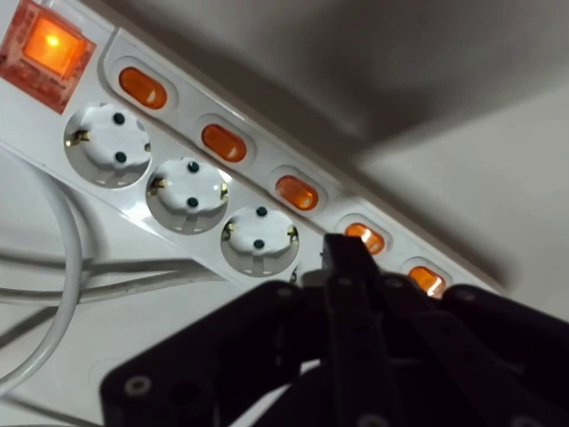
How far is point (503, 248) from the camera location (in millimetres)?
266

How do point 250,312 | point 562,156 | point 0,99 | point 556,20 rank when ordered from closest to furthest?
point 250,312 → point 0,99 → point 556,20 → point 562,156

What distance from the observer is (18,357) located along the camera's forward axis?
0.931ft

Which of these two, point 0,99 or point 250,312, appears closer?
point 250,312

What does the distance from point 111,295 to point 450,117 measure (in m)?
0.211

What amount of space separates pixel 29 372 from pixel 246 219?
14.4cm

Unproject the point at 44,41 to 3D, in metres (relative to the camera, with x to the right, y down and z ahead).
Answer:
(-0.100, -0.071, 0.177)

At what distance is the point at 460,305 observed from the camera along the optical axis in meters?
0.119

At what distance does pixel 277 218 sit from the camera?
0.742 ft

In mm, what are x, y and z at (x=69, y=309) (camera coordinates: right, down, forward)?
(-118, 53, 233)

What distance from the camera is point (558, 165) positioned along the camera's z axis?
0.811 ft

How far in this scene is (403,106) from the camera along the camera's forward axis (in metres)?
0.231

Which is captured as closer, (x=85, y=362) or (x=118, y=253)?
(x=118, y=253)

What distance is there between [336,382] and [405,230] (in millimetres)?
151

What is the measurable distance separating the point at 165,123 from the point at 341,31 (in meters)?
0.097

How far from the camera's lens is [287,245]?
0.766ft

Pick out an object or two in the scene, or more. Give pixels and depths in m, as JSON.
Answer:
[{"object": "larger square switch", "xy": [54, 44], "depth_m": 0.178}]

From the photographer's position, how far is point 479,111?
0.234m
